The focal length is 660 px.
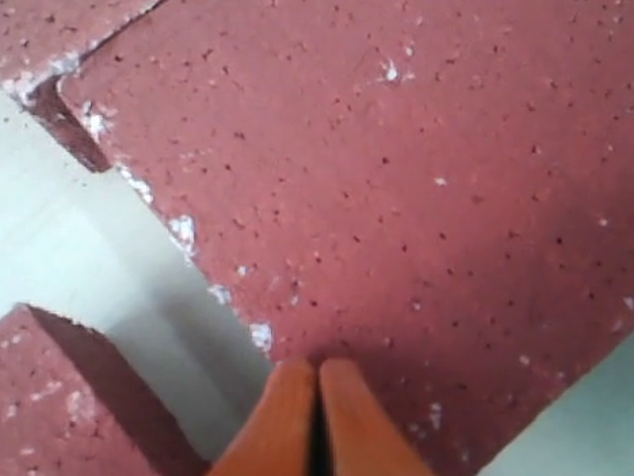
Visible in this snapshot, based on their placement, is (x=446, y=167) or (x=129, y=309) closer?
(x=446, y=167)

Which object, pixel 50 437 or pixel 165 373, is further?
pixel 165 373

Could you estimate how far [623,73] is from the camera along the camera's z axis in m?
0.139

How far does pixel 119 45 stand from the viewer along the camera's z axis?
0.489ft

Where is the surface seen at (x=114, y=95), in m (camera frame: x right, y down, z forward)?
(-0.044, -0.031, 0.145)

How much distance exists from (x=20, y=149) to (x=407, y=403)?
0.465 ft

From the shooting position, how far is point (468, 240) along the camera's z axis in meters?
0.130

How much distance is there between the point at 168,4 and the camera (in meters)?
0.152

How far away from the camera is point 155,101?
5.65 inches

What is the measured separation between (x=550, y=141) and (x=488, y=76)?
1.9cm

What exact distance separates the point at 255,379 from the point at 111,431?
0.185ft

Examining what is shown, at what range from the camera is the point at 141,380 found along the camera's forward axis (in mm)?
177

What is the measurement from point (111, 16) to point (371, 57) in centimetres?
6.1

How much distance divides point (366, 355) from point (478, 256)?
29mm

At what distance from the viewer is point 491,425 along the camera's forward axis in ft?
0.397

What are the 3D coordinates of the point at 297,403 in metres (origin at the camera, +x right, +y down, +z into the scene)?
(-0.003, 0.024, 0.098)

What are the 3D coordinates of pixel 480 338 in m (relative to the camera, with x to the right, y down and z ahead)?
(0.030, 0.019, 0.125)

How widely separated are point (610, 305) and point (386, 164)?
50 mm

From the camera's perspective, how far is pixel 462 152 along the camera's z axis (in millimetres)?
136

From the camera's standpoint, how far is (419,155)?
136 mm

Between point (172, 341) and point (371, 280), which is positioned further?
point (172, 341)
